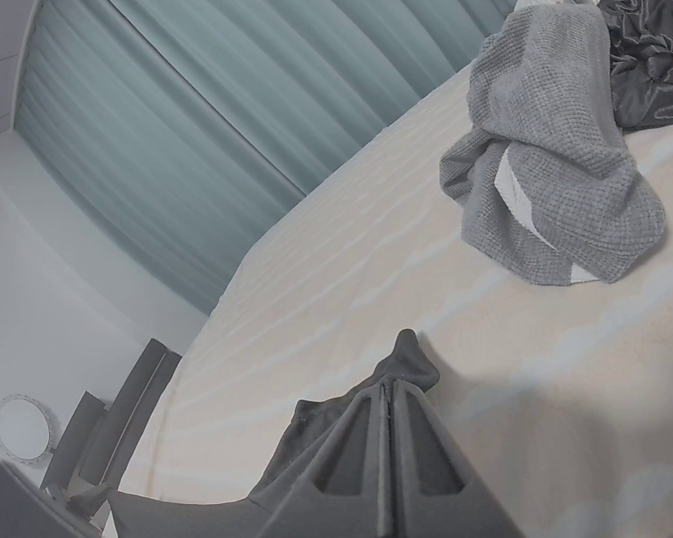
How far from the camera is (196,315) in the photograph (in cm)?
238.6

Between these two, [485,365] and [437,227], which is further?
[437,227]

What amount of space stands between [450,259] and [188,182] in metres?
1.661

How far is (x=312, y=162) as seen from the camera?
133.6cm

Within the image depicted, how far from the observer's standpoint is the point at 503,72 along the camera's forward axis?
0.499ft

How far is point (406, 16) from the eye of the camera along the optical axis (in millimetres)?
846

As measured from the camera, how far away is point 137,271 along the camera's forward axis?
2.124 meters

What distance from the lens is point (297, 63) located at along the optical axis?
1.031m

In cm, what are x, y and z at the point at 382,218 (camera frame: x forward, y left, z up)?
(40.0, -6.7, 7.3)

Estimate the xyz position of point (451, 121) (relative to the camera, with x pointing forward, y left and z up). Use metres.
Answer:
(0.449, -0.210, 0.275)

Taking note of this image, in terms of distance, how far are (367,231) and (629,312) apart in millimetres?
348

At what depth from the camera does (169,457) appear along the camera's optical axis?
0.466 meters

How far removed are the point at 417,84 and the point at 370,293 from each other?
3.730ft

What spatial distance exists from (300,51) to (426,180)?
105.4 centimetres

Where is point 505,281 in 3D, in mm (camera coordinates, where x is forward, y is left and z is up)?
(171, -115, -11)

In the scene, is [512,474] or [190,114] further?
[190,114]

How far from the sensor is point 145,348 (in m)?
2.000

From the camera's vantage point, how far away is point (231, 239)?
1746 millimetres

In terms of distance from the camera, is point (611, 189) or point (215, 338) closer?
point (611, 189)

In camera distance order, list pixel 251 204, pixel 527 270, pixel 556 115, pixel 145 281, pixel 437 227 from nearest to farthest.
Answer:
pixel 556 115 < pixel 527 270 < pixel 437 227 < pixel 251 204 < pixel 145 281

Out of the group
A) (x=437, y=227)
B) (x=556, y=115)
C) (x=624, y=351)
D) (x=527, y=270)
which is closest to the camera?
(x=624, y=351)

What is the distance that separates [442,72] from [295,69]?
64.5 centimetres

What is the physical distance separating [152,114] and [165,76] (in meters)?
0.231
